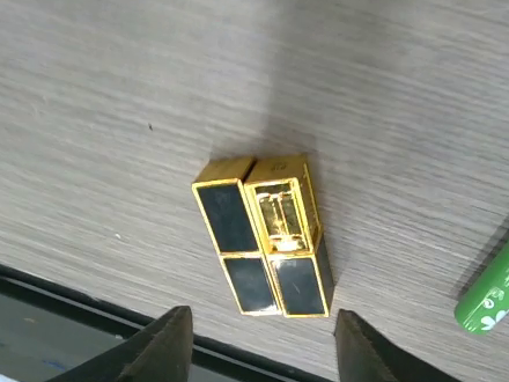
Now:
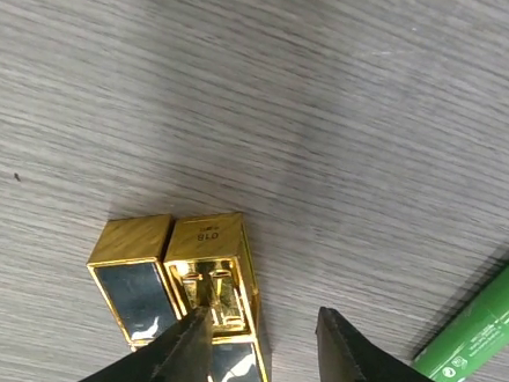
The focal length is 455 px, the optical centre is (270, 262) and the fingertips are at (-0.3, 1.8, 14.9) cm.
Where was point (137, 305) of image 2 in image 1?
[225, 220]
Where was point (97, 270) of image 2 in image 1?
[198, 189]
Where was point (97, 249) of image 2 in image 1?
[199, 178]
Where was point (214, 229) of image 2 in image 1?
[284, 164]
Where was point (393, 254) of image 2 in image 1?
[435, 191]
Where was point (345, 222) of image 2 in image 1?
[391, 162]
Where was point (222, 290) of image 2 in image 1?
[287, 210]
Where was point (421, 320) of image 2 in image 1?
[466, 258]
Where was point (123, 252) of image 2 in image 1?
[216, 178]
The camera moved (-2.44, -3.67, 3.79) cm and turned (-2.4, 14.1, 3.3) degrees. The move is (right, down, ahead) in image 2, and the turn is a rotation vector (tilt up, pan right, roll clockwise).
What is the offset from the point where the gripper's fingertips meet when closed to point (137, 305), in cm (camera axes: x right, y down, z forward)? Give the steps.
In image 1: (225, 220)
Lens distortion: small
Without the rotation = (225, 220) rotated by (2.4, -14.1, -3.3) degrees = (103, 204)
Disparity in y = 204 - 305 = -101 px
Pixels from centre = 204 - 262 = -58 px
Depth = (focal length * move down - pixels from centre * move ahead) / disparity = (455 * (-3.67) - (-58) * 3.79) / (-101) = (-1669.85 - (-219.82)) / (-101) = -1450.03 / (-101) = 14.4 cm
Right of the camera = (x - centre x) * depth / focal length = (137 - 270) * 14.4 / 455 = -4.2 cm
Down from the camera = (y - centre y) * depth / focal length = (305 - 262) * 14.4 / 455 = 1.4 cm
From the fingertips = (right, down, depth) - fingertips = (-4.2, 1.4, 14.4) - (-0.3, 1.8, 14.9) = (-3.9, -0.4, -0.5) cm
Between the fingers? maybe
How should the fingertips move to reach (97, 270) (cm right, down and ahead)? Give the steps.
In image 1: (198, 189)
Lens distortion: small
Without the rotation = (198, 189) rotated by (2.4, -14.1, -3.3) degrees = (70, 171)
Disparity in y = 171 - 270 = -99 px
Pixels from centre = 171 - 262 = -91 px
Depth = (focal length * move down - pixels from centre * move ahead) / disparity = (455 * (-3.67) - (-91) * 3.79) / (-99) = (-1669.85 - (-344.89)) / (-99) = -1324.96 / (-99) = 13.4 cm
Right of the camera = (x - centre x) * depth / focal length = (97 - 270) * 13.4 / 455 = -5.1 cm
Down from the camera = (y - centre y) * depth / focal length = (270 - 262) * 13.4 / 455 = 0.2 cm
From the fingertips = (right, down, depth) - fingertips = (-5.1, 0.2, 13.4) - (-0.3, 1.8, 14.9) = (-4.8, -1.6, -1.5) cm
Between the fingers? no
